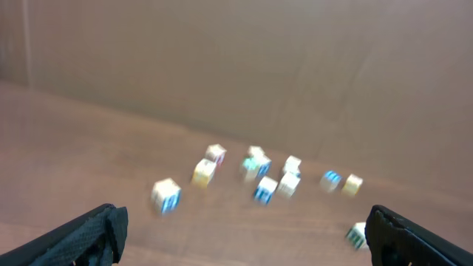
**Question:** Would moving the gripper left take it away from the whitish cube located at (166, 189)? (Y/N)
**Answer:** N

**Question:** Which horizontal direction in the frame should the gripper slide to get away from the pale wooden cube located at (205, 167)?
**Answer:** right

